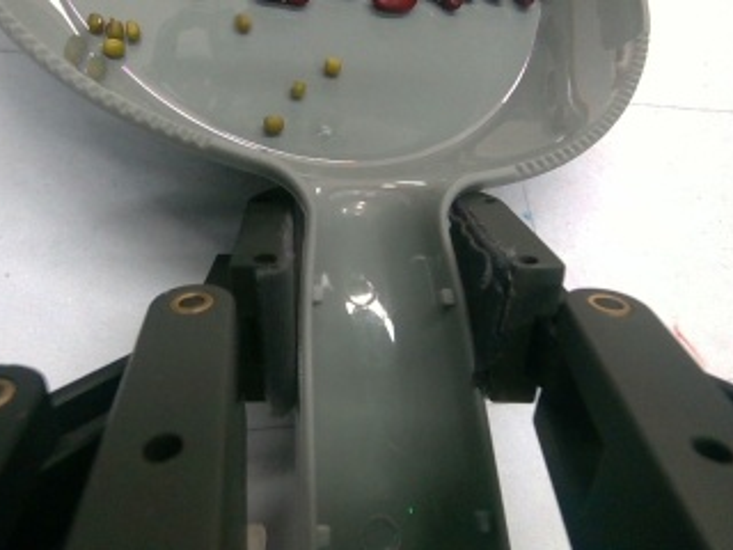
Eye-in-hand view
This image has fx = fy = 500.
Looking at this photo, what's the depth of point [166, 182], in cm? The camera is separated from point [166, 182] by 11.5 cm.
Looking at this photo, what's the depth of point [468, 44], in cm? The camera is separated from point [468, 44] by 14.6 cm.
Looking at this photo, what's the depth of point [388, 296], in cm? The camera is separated from point [388, 296] by 8.9 cm.
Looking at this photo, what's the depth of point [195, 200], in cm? The camera is separated from point [195, 200] by 11.6 cm.
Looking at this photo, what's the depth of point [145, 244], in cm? The camera is separated from point [145, 244] by 10.8 cm.
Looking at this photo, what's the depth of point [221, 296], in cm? The camera is separated from point [221, 296] by 7.4 cm.
